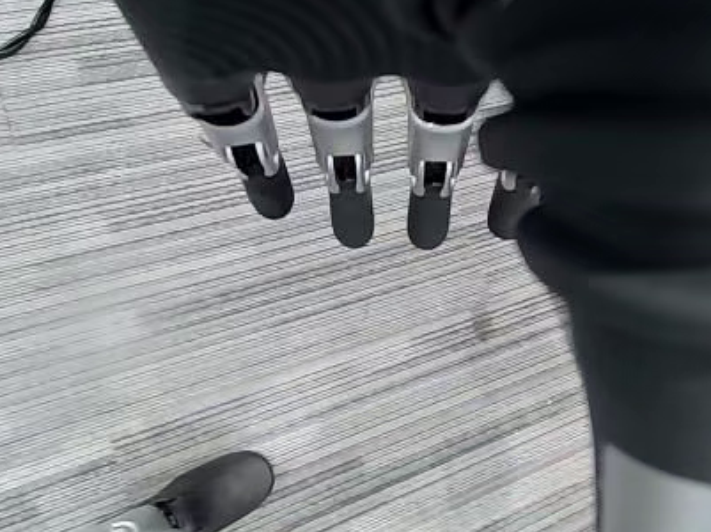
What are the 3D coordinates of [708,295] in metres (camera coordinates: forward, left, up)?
(0.053, -0.036, -0.003)

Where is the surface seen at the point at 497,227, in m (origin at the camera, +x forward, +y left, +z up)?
(0.191, -0.050, 0.013)

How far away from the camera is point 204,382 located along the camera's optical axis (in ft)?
1.901

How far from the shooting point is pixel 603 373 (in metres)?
0.066

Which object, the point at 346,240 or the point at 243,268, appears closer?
the point at 346,240

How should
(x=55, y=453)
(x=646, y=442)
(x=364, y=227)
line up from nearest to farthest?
(x=646, y=442), (x=364, y=227), (x=55, y=453)

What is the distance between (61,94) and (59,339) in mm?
253

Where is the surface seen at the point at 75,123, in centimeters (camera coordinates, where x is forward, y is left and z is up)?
(61.3, 28.6, 14.4)

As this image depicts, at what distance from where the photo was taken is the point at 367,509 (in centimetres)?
57.9

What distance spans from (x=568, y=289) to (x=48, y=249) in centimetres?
61.3

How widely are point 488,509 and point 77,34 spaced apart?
687mm

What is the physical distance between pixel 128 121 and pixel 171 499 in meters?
0.390

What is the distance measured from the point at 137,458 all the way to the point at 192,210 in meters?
0.261

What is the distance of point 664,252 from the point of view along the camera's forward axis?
56mm

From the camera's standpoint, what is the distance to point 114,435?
1.812 feet

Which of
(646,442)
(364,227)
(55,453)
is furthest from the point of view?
(55,453)

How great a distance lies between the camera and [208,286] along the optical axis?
0.602m

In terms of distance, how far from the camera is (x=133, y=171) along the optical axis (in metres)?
0.614

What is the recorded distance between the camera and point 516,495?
620mm

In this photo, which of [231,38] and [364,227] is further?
[364,227]

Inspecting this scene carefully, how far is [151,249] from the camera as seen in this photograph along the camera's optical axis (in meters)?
0.600

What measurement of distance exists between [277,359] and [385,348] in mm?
122

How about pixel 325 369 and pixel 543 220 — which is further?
pixel 325 369
